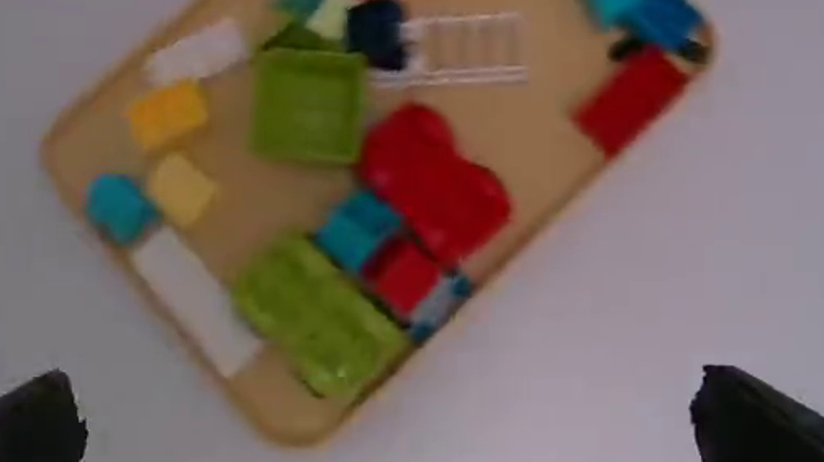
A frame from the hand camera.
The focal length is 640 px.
If you want to line up with the small yellow block at (169,115), is it a left or a right move? Answer in JSON. -> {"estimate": "left"}
Does the TCP fall short of the paler yellow block at (184,192) after 0.4 meters along its heading? Answer in JSON. -> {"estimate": false}
Are the gripper and the green open box at (310,108) aligned to within 0.05 meters? Answer in JSON. -> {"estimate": false}
Looking at this frame, should the TCP go left to align with the white plank at (197,298)? Answer in JSON. -> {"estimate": true}
The small yellow block at (169,115): still ahead of the fingertips after they advance 0.14 meters in the direction they face? Answer in JSON. -> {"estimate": true}
